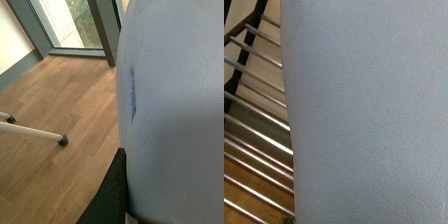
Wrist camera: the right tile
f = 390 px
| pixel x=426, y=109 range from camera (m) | 0.070 |
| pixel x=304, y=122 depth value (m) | 0.082 |
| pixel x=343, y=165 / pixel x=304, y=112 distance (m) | 0.016 |
